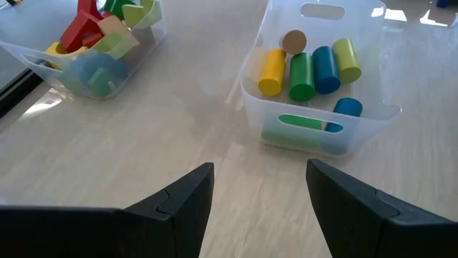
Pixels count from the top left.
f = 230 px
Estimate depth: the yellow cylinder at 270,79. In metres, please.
Around 0.283 metres.

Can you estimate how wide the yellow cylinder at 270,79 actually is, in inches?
Around 1.1 inches.

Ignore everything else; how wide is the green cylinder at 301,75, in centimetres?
Around 2.8 centimetres.

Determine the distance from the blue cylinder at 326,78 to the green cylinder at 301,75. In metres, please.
Around 0.030 metres.

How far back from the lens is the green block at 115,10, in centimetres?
Around 34.3 centimetres.

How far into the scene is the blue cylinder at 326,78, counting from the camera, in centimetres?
Around 27.8 centimetres.

